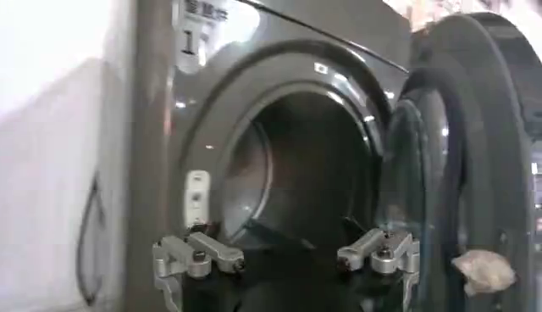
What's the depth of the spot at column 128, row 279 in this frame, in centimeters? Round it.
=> 37 cm
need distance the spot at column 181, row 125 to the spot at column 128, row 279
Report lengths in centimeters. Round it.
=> 22 cm
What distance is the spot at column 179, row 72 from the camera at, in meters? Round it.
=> 0.38 m
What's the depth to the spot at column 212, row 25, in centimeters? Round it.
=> 40 cm
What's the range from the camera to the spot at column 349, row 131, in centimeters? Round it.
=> 66 cm
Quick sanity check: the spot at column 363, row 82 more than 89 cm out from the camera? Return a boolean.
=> False
